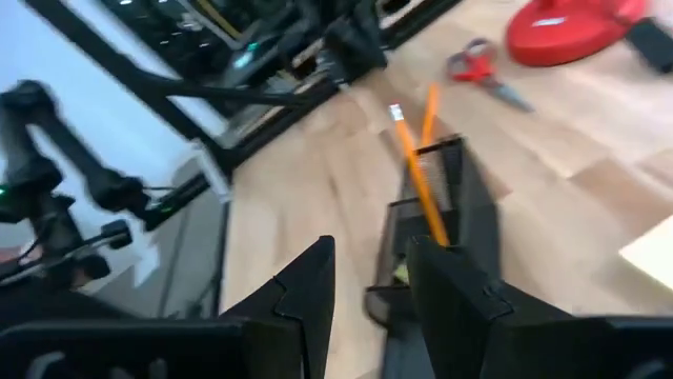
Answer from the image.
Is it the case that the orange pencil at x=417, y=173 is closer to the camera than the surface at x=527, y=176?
Yes
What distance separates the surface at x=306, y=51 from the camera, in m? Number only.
0.979
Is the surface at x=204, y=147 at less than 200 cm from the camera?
Yes
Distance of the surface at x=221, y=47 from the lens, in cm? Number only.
346.9
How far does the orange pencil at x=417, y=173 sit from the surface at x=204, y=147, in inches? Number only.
22.5
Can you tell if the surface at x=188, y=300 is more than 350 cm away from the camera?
No
